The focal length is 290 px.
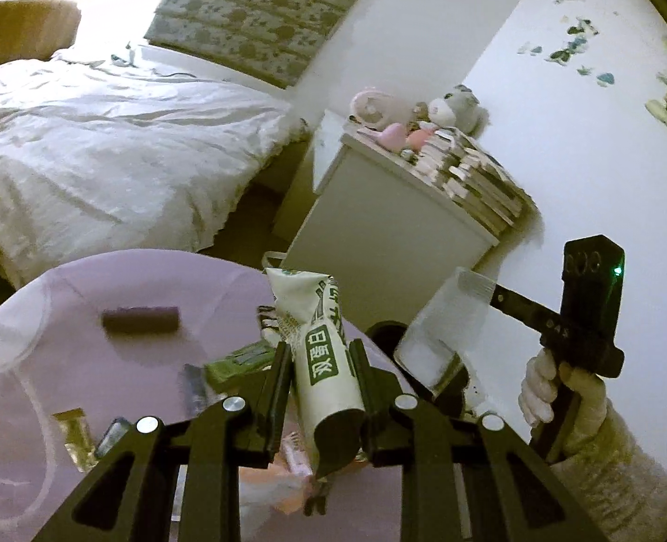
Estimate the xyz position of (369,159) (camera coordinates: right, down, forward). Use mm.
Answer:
(94, -282, 691)

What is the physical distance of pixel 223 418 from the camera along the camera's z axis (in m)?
0.064

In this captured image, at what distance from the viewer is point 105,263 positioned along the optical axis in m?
0.258

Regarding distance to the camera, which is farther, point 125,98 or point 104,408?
point 125,98

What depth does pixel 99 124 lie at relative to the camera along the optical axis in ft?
2.044

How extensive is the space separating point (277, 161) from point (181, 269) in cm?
161.5

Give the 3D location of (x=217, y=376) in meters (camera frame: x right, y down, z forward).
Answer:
(-0.106, 0.098, 0.238)

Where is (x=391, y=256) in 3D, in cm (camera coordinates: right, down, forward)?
(17.9, -4.5, 88.0)

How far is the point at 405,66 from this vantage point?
4.896 ft

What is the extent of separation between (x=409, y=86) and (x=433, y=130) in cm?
56.9

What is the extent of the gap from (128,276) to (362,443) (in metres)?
0.317

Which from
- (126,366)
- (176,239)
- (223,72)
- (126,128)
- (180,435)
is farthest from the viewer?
(223,72)

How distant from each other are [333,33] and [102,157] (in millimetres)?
1630

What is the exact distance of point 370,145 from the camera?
707 millimetres

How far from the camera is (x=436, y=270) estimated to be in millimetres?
922

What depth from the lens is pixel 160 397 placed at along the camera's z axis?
20.7 cm

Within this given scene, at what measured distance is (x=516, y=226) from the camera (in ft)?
2.754

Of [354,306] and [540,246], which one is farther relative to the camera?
[354,306]

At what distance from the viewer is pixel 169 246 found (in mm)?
499

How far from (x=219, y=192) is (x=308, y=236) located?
29.7cm

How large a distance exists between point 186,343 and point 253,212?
154.5cm

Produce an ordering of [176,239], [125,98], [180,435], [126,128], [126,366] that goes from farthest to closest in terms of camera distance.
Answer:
[125,98] → [126,128] → [176,239] → [126,366] → [180,435]

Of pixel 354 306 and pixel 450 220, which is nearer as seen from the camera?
pixel 450 220
